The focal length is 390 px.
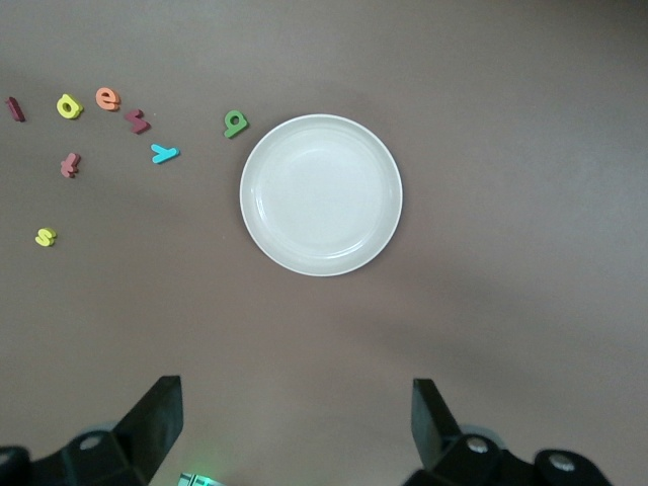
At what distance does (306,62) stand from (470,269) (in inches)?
13.00

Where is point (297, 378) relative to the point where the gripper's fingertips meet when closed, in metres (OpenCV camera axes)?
(-0.032, 0.135, 0.405)

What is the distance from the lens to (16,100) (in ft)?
1.620

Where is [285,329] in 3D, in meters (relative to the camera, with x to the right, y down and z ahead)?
(-0.058, 0.119, 0.551)

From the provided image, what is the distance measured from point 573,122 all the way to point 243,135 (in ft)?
1.298

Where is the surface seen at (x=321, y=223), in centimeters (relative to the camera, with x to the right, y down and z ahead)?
(-0.7, -2.7, 50.3)

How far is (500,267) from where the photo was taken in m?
0.508

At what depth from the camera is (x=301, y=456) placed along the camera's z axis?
0.603 m

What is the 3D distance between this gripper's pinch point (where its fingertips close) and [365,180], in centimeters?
35.4

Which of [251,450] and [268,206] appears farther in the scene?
[251,450]

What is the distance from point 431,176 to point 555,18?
215 mm

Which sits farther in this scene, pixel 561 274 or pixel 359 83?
pixel 561 274

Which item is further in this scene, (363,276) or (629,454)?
(629,454)

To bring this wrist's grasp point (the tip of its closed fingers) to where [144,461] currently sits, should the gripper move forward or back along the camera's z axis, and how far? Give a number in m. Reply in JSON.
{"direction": "back", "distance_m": 0.046}

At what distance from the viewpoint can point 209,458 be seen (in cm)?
61.8

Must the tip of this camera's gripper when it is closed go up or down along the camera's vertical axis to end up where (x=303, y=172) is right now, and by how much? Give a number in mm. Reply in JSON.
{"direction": "up", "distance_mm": 149}

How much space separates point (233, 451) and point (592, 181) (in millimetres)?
633

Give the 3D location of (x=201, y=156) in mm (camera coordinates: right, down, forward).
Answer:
(-159, -112, 498)

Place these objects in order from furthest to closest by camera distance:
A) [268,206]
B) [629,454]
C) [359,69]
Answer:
[629,454], [268,206], [359,69]

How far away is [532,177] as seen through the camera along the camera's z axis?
0.477 meters

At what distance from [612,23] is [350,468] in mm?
674

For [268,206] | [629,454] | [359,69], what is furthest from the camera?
[629,454]

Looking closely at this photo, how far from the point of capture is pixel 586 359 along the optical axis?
1.746 ft

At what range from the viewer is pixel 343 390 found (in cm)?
56.9

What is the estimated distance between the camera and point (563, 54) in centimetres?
44.0

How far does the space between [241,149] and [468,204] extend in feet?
0.960

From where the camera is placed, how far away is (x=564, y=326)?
1.713ft
